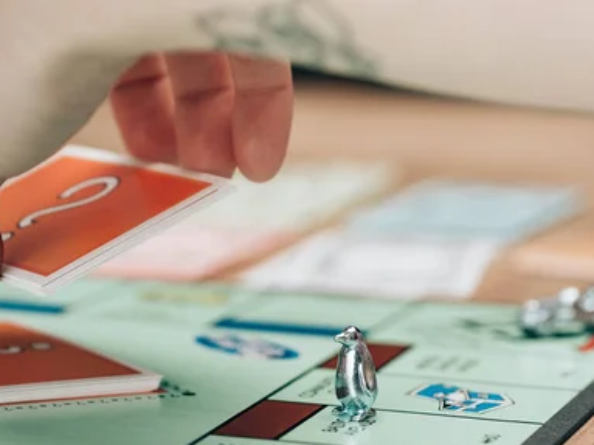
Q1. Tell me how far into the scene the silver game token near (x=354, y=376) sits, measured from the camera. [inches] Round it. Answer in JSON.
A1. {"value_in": 25}

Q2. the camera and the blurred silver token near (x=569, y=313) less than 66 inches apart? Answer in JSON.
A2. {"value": true}

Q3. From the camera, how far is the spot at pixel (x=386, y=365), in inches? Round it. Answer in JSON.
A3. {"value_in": 27}

